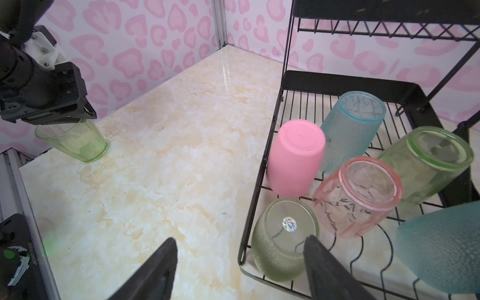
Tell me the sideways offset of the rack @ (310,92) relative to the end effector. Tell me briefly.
18.3 centimetres right, more or less.

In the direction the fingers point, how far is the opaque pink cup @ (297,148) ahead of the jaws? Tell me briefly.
It's 12.4 centimetres.

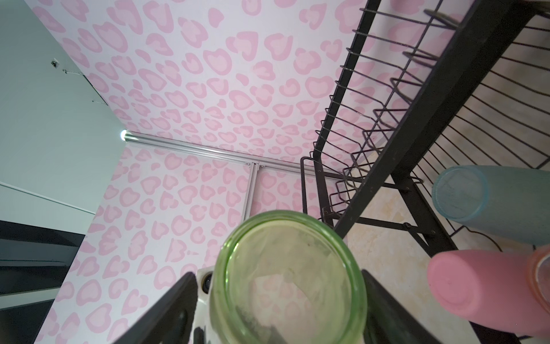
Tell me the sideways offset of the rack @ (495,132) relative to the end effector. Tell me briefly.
34.3 centimetres right, more or less.

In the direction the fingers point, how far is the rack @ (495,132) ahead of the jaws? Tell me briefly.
It's 23.2 centimetres.

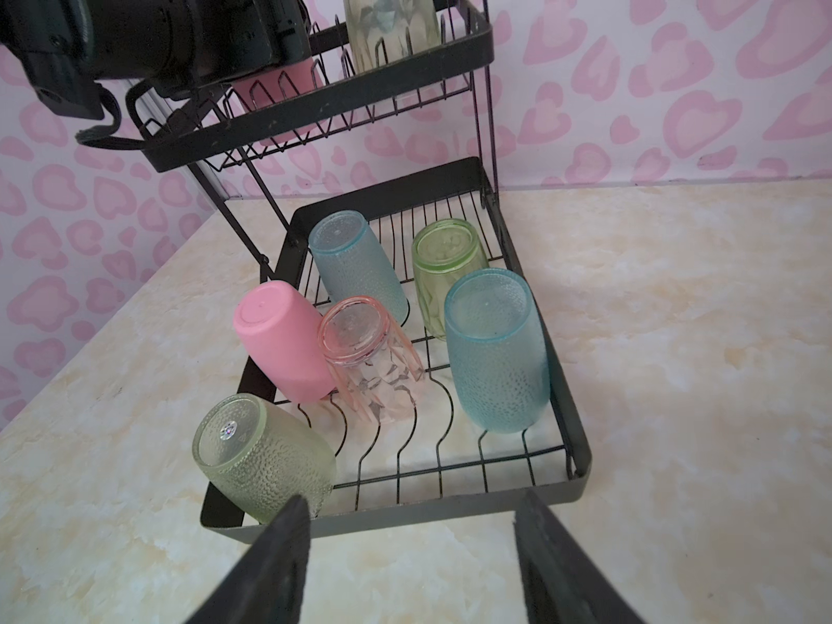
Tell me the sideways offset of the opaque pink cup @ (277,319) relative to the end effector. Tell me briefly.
11.0 centimetres left, more or less.

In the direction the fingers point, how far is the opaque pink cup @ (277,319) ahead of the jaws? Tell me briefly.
It's 19.5 centimetres.

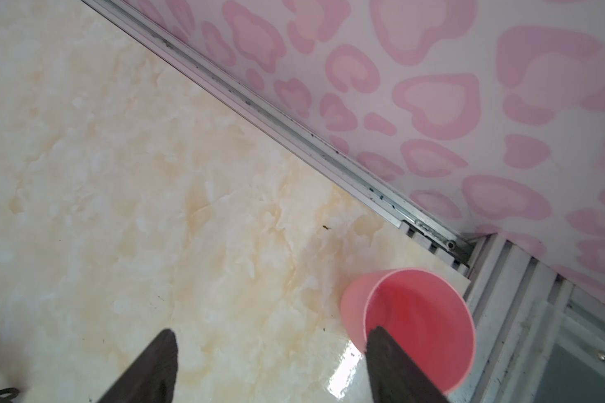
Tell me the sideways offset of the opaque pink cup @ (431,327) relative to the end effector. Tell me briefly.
13.8 centimetres right, more or less.

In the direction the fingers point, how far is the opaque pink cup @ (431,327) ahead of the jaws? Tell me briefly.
It's 10.0 centimetres.

